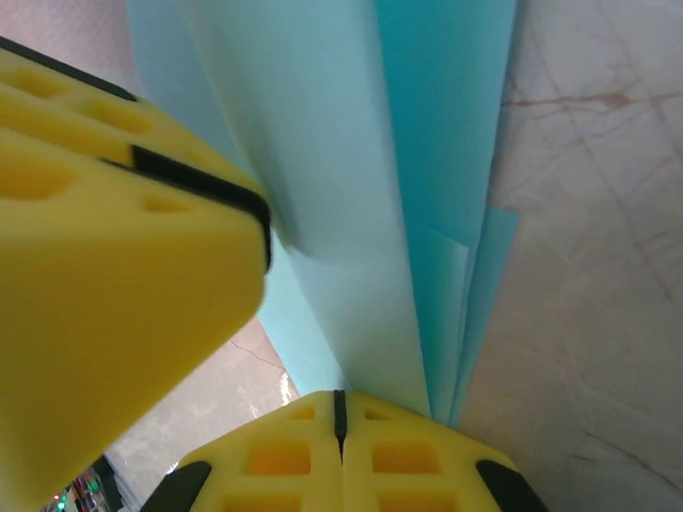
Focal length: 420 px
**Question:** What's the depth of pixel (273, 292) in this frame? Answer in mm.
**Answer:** 99 mm

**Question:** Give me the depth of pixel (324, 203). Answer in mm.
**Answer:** 77 mm

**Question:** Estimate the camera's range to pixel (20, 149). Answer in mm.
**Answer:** 45 mm

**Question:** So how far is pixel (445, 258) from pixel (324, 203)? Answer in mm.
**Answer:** 25 mm

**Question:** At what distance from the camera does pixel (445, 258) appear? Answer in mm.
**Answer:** 64 mm

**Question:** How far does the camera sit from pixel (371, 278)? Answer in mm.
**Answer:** 75 mm

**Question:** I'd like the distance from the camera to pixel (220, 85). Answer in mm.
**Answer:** 87 mm

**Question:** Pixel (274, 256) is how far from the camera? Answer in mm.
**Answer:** 94 mm

